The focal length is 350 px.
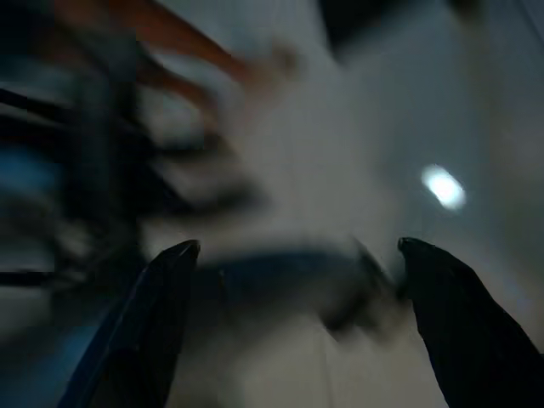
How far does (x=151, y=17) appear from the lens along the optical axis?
800 mm

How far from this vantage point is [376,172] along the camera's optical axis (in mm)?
790

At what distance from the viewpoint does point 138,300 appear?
7.5cm

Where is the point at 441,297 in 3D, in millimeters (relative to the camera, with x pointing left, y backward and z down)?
(-44, -87, 25)

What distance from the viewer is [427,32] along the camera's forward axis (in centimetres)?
80.0

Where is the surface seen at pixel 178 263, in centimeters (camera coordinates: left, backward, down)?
(2.5, -9.1, 1.7)

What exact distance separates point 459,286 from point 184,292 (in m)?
0.072

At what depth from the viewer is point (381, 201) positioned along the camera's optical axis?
77.1 centimetres

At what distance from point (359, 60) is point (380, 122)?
0.189 m

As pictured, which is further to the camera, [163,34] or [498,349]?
[163,34]

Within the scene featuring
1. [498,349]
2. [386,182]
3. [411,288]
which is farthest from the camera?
[386,182]

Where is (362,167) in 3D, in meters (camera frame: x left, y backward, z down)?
(-0.221, -0.815, -0.082)

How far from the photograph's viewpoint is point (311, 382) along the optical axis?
2.630 feet

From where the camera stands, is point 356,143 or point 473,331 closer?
point 473,331

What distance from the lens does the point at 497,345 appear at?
69mm

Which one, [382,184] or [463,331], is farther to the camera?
[382,184]

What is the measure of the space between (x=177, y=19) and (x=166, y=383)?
0.913 m

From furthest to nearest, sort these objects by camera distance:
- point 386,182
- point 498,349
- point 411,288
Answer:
1. point 386,182
2. point 411,288
3. point 498,349

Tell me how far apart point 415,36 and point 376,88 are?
14.5 cm

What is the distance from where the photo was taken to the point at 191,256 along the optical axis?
0.344ft

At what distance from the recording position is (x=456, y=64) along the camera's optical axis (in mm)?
788

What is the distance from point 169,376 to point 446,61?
2.996ft

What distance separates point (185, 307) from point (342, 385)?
2.557 feet
